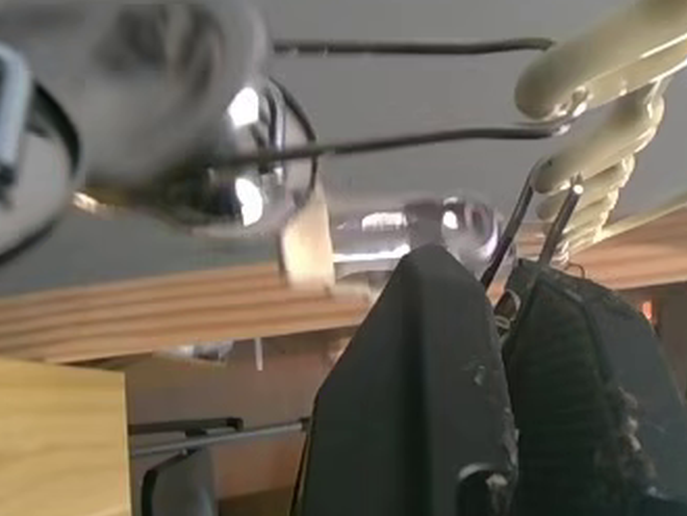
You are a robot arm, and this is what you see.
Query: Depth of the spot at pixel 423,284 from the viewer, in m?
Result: Close to 0.080 meters.
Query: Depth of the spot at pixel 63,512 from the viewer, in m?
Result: Close to 0.410 meters.
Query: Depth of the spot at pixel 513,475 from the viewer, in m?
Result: Close to 0.065 meters.
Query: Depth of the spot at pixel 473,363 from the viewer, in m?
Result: Close to 0.071 meters.
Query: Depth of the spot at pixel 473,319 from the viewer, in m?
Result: Close to 0.077 meters.
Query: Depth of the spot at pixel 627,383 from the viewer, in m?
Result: Close to 0.071 meters.
